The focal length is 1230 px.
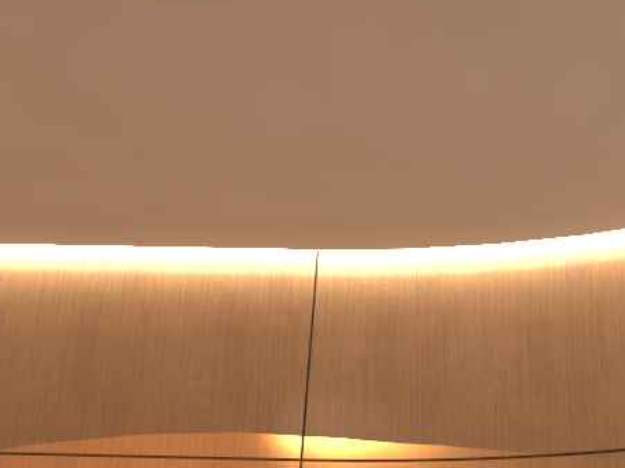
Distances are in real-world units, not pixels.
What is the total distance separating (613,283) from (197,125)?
1.42 metres

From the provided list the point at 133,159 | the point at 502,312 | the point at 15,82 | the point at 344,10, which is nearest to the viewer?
the point at 344,10

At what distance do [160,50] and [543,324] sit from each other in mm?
1520

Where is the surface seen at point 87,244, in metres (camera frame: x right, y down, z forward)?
(-0.75, 0.04, 4.25)

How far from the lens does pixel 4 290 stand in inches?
170

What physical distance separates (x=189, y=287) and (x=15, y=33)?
4.04ft

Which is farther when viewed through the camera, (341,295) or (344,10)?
(341,295)

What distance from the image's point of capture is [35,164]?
12.6 ft

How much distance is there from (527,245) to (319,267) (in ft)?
2.34

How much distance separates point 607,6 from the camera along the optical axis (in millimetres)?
2980

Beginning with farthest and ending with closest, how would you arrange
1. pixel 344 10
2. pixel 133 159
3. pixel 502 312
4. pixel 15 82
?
pixel 502 312, pixel 133 159, pixel 15 82, pixel 344 10

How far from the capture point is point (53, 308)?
14.0 ft

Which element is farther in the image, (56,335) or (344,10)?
(56,335)

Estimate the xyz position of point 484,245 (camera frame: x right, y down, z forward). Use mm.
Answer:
(583, 39, 4147)

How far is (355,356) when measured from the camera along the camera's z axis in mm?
4043

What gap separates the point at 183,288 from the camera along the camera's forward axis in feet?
13.9

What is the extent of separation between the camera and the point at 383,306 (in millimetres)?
4119

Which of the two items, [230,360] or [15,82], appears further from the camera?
[230,360]

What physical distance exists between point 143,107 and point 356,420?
120cm

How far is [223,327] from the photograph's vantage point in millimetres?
4154

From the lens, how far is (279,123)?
11.6 feet

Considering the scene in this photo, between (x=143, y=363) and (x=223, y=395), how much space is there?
30 centimetres

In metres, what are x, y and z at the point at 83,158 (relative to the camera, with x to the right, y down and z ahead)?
(-0.68, -0.22, 3.78)
